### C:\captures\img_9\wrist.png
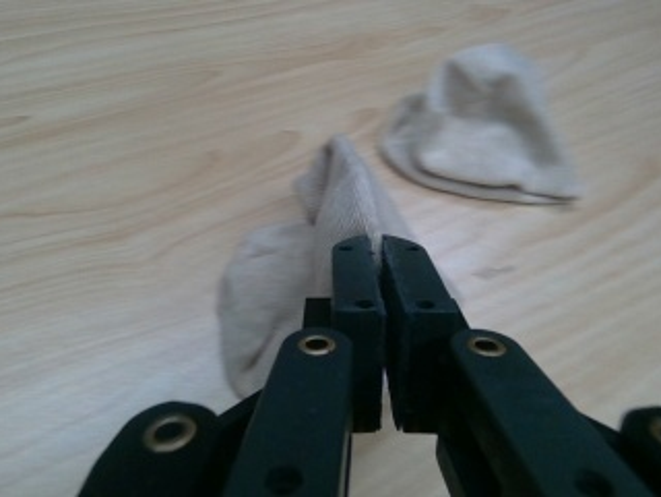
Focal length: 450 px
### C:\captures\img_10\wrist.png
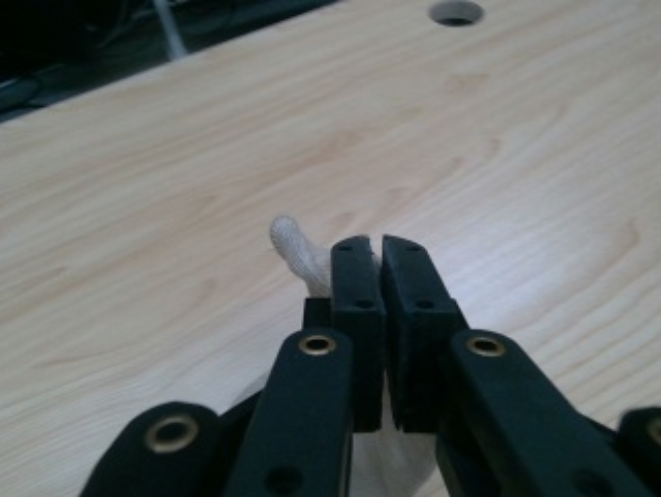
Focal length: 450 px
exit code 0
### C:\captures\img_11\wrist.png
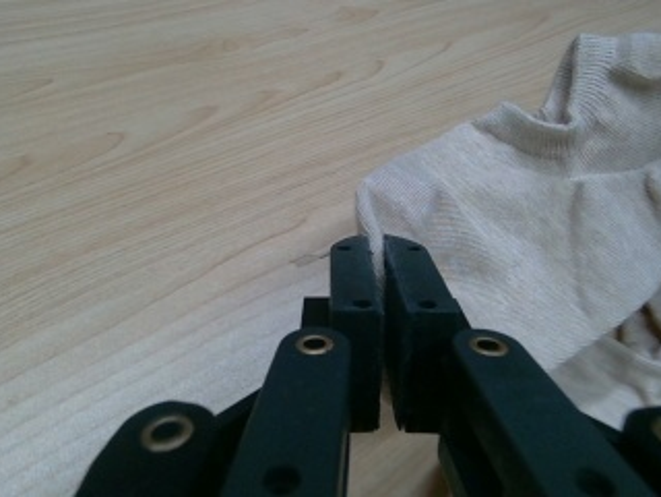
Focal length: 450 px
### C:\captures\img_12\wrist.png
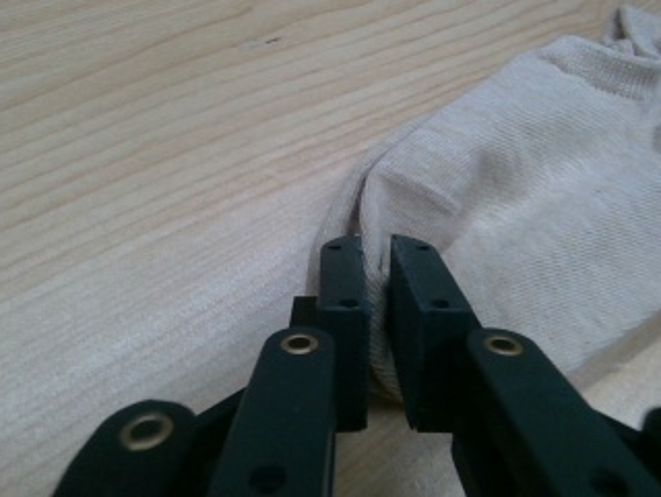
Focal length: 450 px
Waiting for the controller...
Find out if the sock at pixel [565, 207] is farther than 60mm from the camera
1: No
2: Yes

2

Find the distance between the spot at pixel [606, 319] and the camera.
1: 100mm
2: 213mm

1

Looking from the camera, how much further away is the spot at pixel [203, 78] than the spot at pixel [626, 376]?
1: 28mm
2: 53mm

2

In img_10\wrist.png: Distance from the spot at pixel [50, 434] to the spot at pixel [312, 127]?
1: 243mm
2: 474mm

1

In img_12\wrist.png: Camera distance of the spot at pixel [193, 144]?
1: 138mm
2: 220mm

1

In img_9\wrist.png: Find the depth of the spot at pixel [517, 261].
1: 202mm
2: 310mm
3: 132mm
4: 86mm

1

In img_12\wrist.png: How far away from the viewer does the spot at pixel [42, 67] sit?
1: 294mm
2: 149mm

2

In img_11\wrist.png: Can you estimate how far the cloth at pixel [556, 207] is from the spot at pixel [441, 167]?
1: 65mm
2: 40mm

2

